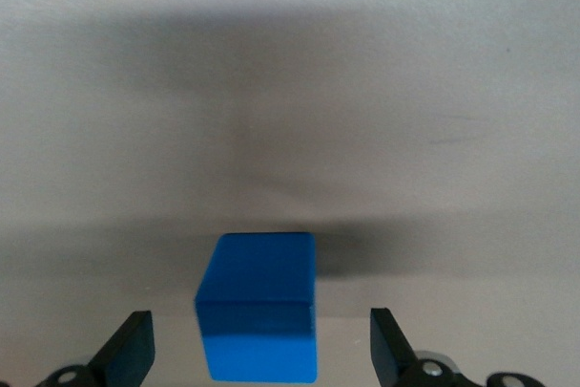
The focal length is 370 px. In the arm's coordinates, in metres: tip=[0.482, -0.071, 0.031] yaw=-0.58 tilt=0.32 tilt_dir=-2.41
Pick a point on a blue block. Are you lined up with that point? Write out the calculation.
Blue block: pixel (256, 293)
Going straight down, the gripper lands at: (262, 314)
Gap right in the picture ≈ -0.001 m
Gap up in the picture ≈ 0.017 m
Picture right, in the arm's axes = (cos(yaw), sin(yaw)) = (cos(-0.58), sin(-0.58)) = (0.836, -0.548)
Picture up, in the arm's axes = (-sin(yaw), cos(yaw)) = (0.548, 0.836)
Move = gap right * picture right + gap up * picture up = -0.001 * (0.836, -0.548) + 0.017 * (0.548, 0.836) = (0.008, 0.015) m
Target = tip + move = (0.482, -0.071) + (0.008, 0.015) = (0.490, -0.056) m
Length of the move = sqrt(0.008^2 + 0.015^2) = 0.017 m
Lined up (within 0.02 m)? 0.017 < 0.02, so yes
